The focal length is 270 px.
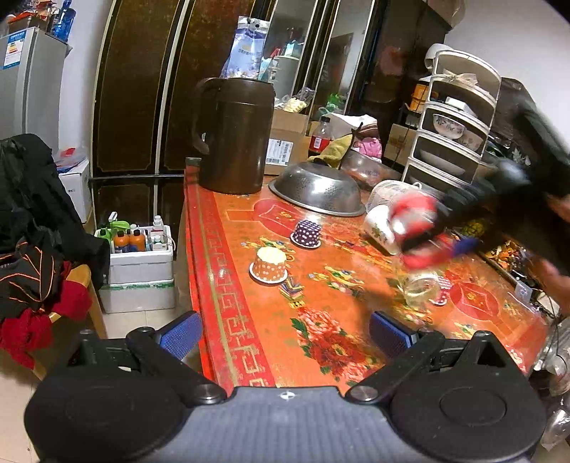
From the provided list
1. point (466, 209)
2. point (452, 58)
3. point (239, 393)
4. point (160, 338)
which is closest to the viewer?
point (239, 393)

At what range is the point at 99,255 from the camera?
77.8 centimetres

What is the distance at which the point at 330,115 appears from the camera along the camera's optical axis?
0.813 meters

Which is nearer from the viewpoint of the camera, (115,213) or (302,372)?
(302,372)

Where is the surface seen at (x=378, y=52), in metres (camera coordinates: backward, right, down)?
(-1.080, 0.511, -1.098)

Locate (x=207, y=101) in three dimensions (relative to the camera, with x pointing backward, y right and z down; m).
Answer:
(-0.484, -0.167, -0.325)

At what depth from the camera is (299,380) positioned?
0.224 m

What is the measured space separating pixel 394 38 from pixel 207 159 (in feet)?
4.575

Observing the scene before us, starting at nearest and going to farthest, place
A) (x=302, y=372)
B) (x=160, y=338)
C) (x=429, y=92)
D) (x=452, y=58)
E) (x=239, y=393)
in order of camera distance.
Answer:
(x=239, y=393), (x=160, y=338), (x=302, y=372), (x=452, y=58), (x=429, y=92)

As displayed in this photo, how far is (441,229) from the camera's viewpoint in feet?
0.653

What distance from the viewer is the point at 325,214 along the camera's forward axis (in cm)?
57.8

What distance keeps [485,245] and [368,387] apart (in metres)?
0.230

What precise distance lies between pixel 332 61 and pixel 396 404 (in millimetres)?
1431

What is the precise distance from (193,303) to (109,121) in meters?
1.011

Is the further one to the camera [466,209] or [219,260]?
[219,260]

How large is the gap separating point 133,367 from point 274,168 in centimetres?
71.9

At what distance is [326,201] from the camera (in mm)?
586

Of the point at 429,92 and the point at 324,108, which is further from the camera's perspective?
the point at 324,108

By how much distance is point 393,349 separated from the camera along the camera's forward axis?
0.357 ft

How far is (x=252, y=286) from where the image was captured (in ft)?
1.060

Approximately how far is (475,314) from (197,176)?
681 millimetres

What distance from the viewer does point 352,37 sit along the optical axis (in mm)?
1001

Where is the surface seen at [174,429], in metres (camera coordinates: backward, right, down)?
(-0.044, -0.024, 0.037)
